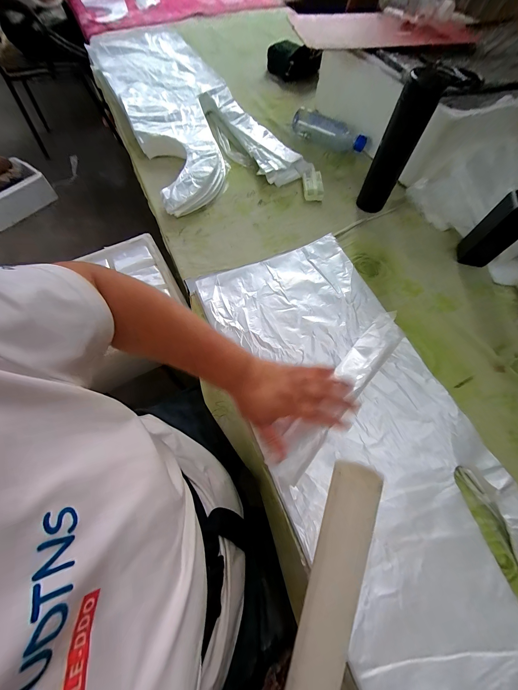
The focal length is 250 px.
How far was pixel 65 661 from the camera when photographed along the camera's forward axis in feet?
0.45

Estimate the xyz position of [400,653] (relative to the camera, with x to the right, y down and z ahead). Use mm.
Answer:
(155, 338, 271)

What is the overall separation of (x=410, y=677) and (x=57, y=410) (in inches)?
17.48

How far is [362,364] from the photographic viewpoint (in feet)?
1.27

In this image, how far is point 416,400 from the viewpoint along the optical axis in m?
0.39

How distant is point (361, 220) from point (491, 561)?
0.61 meters

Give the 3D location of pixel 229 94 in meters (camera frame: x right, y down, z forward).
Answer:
(-0.087, -0.727, 0.718)

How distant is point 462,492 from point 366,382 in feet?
0.63

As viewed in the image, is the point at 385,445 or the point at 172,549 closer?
the point at 172,549

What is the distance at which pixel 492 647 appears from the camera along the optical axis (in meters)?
0.28

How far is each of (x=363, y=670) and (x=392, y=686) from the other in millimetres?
31

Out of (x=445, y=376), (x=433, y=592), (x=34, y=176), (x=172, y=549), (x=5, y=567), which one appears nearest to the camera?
(x=5, y=567)

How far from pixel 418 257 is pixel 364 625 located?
1.954ft

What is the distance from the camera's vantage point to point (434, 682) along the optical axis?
0.856 feet

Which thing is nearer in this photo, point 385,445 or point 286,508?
point 286,508

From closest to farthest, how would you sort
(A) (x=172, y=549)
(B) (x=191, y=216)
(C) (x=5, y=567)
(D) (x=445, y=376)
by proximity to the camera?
(C) (x=5, y=567)
(A) (x=172, y=549)
(D) (x=445, y=376)
(B) (x=191, y=216)

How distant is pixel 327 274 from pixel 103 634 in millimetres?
518

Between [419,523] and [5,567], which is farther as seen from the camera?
[419,523]

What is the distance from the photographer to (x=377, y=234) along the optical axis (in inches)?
21.73

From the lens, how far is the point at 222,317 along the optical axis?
44.6 centimetres

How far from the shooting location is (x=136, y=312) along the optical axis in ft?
0.98

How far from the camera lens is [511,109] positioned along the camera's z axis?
1.607 ft

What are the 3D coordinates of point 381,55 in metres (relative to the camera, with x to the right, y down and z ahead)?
(0.274, -0.651, 0.558)
